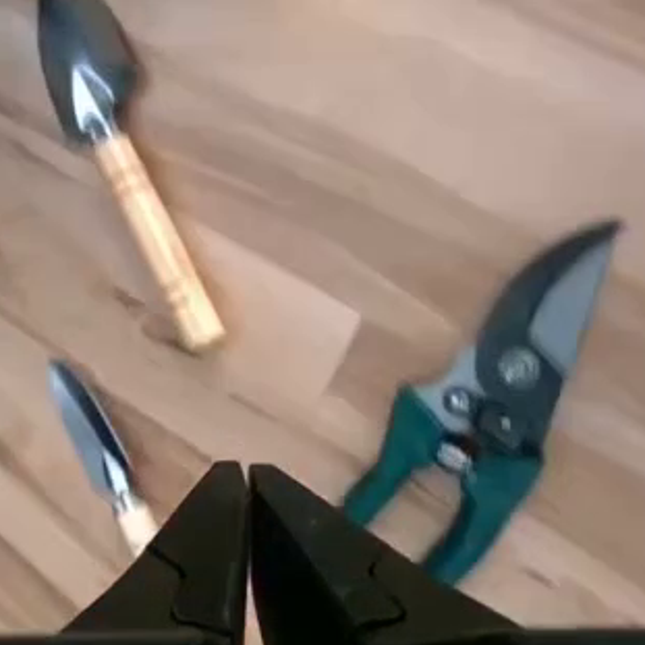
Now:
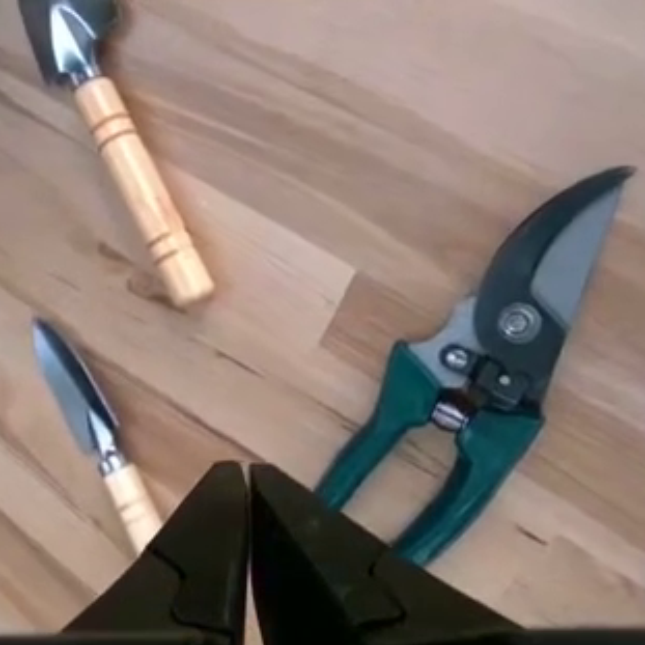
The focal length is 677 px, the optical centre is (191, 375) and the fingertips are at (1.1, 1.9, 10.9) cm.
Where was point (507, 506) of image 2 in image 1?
[514, 547]
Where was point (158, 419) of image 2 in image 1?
[172, 460]
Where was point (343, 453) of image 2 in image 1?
[351, 492]
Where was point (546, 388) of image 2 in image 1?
[546, 431]
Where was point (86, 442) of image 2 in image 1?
[100, 482]
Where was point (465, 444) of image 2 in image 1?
[470, 486]
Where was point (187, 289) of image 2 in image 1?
[199, 333]
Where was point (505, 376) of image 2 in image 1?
[505, 419]
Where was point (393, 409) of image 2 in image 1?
[398, 450]
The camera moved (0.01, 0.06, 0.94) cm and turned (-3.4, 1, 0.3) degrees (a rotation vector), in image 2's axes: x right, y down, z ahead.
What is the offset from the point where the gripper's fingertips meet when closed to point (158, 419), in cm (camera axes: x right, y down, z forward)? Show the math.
Match in image 1: (172, 460)
Lens distortion: small
Corrected for the turn = (172, 460) rotated by (3.4, -1, -0.3) degrees = (161, 420)
Disparity in x = 161 - 158 = 3 px, too small to triangulate
Depth by eye ≈ 30.5 cm
Right of the camera = (x - centre x) · depth / focal length = (158 - 191) · 30.5 / 677 = -1.5 cm
Down from the camera = (y - centre y) · depth / focal length = (419 - 375) · 30.5 / 677 = 2.0 cm
Offset = (right, down, depth) - fingertips = (-1.5, 2.0, 30.5) - (1.1, 1.9, 10.9) = (-2.6, 0.1, 19.6) cm
If I closed now, would that point be between the fingertips? no
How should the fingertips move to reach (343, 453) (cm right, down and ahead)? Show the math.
Match in image 1: (351, 492)
Lens distortion: small
Corrected for the turn = (351, 492) rotated by (3.4, -1, -0.3) degrees = (338, 450)
Disparity in x = 338 - 343 = -5 px, too small to triangulate
Depth by eye ≈ 25.1 cm
Right of the camera = (x - centre x) · depth / focal length = (343 - 191) · 25.1 / 677 = 5.6 cm
Down from the camera = (y - centre y) · depth / focal length = (453 - 375) · 25.1 / 677 = 2.9 cm
Offset = (right, down, depth) - fingertips = (5.6, 2.9, 25.1) - (1.1, 1.9, 10.9) = (4.5, 1.0, 14.2) cm
If I closed now, would that point be between the fingertips? no
